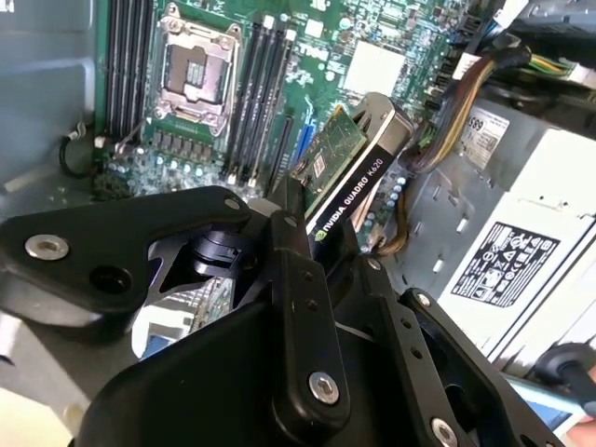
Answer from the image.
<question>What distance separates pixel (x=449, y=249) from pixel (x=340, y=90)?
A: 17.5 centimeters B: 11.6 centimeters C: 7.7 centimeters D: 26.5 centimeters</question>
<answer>A</answer>
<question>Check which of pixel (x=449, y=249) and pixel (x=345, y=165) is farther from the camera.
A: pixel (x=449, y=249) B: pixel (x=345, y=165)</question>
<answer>A</answer>
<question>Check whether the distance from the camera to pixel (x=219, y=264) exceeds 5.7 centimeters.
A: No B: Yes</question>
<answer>B</answer>
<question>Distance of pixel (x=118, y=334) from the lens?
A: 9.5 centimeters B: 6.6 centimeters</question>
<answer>B</answer>
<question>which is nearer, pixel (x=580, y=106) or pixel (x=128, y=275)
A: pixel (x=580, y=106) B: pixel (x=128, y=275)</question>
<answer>B</answer>
